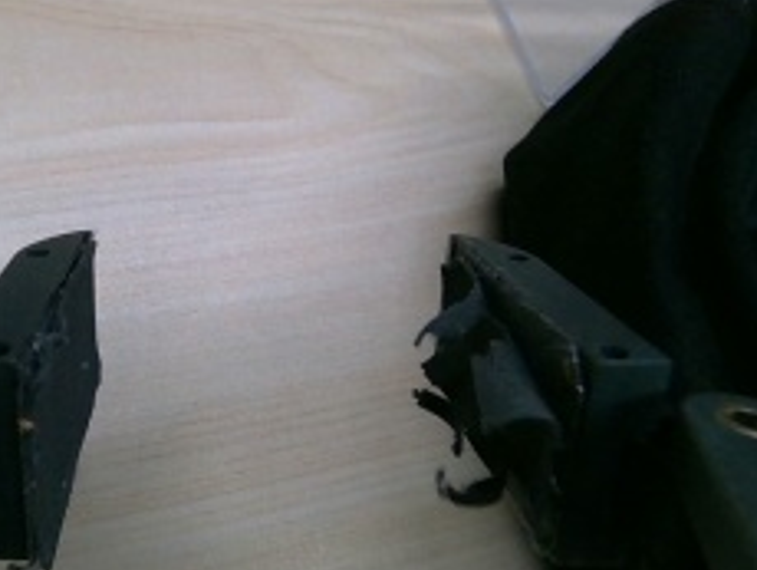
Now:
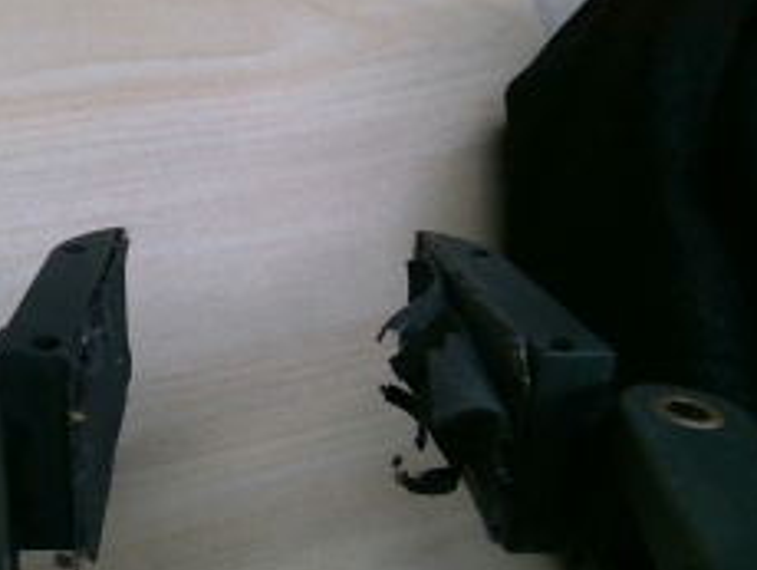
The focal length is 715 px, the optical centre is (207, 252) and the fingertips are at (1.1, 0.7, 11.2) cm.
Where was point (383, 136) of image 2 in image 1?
[392, 197]
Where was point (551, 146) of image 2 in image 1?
[548, 213]
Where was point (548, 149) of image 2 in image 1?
[545, 215]
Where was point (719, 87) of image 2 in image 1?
[697, 168]
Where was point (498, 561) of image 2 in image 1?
out of view
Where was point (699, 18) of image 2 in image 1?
[679, 107]
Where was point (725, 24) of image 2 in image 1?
[702, 112]
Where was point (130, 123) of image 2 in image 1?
[161, 181]
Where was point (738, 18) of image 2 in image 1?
[713, 106]
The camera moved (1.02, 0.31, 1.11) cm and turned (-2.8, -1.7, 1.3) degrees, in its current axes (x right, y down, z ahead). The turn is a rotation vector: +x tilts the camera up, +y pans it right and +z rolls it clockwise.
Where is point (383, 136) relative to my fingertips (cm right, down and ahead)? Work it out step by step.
In image 1: (392, 197)
Lens distortion: small
Corrected for the turn = (392, 197) rotated by (2.8, 1.7, -1.3) degrees = (414, 157)
Disparity in x = 414 - 383 = 31 px
Pixels from centre = 414 - 207 = 207 px
Depth = (focal length * move right - pixels from centre * move ahead) / disparity = (715 * 1.02 - 207 * 1.11) / 31 = (729.3 - 229.77) / 31 = 499.53 / 31 = 16.1 cm
Right of the camera = (x - centre x) * depth / focal length = (383 - 207) * 16.1 / 715 = 4.0 cm
Down from the camera = (y - centre y) * depth / focal length = (136 - 252) * 16.1 / 715 = -2.6 cm
From the fingertips = (right, down, depth) - fingertips = (4.0, -2.6, 16.1) - (1.1, 0.7, 11.2) = (2.9, -3.3, 4.9) cm
Between the fingers? no
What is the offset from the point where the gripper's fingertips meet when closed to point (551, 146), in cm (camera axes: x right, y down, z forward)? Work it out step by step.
In image 1: (548, 213)
Lens distortion: small
Corrected for the turn = (548, 213) rotated by (2.8, 1.7, -1.3) degrees = (575, 169)
Disparity in x = 575 - 551 = 24 px
Pixels from centre = 575 - 207 = 368 px
Depth = (focal length * move right - pixels from centre * move ahead) / disparity = (715 * 1.02 - 368 * 1.11) / 24 = (729.3 - 408.48) / 24 = 320.82 / 24 = 13.4 cm
Right of the camera = (x - centre x) * depth / focal length = (551 - 207) * 13.4 / 715 = 6.4 cm
Down from the camera = (y - centre y) * depth / focal length = (146 - 252) * 13.4 / 715 = -2.0 cm
From the fingertips = (right, down, depth) - fingertips = (6.4, -2.0, 13.4) - (1.1, 0.7, 11.2) = (5.3, -2.7, 2.2) cm
Between the fingers? no
